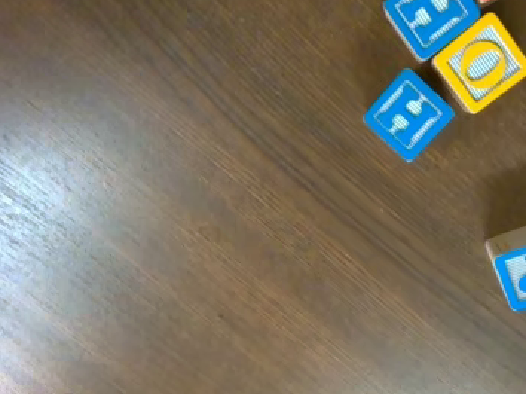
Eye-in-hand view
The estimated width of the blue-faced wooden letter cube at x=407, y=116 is 30 millimetres.
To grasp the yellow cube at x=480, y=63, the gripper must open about 31 millimetres.
